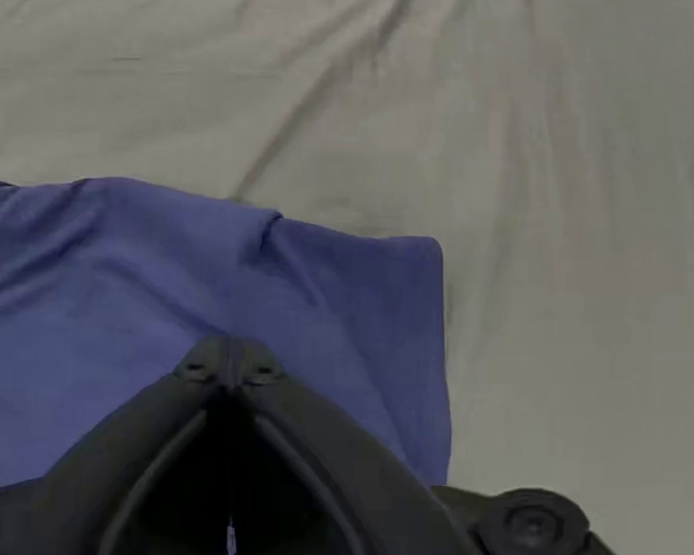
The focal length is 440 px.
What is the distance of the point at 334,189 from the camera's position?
0.264 metres

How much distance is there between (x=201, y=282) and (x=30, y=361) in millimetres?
106

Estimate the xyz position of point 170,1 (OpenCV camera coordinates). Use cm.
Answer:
(-14.5, -23.6, 30.6)

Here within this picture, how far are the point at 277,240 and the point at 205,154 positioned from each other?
81 mm

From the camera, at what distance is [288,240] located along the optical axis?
0.231m

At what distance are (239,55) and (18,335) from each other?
0.247 m

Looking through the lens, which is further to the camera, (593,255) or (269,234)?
(593,255)

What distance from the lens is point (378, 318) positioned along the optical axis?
0.233 metres

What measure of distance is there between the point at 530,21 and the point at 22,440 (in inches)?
19.91

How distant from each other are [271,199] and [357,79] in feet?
0.386

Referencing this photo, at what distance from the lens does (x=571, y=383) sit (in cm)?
24.7

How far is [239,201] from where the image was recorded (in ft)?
0.818

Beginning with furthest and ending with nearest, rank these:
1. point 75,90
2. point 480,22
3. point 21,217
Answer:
1. point 480,22
2. point 75,90
3. point 21,217

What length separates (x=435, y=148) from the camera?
28.5cm

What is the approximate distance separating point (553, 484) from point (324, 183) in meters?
0.225

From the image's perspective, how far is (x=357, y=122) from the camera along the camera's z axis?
0.931ft

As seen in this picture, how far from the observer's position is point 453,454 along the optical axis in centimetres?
22.5

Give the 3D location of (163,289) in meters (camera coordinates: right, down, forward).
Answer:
(-0.094, 0.009, 0.218)

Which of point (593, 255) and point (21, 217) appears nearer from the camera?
point (21, 217)

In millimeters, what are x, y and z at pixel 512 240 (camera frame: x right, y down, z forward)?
(104, -19, 272)

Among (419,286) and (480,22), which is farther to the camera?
(480,22)

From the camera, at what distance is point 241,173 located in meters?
0.257

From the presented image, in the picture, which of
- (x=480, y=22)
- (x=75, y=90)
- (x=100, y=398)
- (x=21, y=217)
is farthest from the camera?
(x=480, y=22)
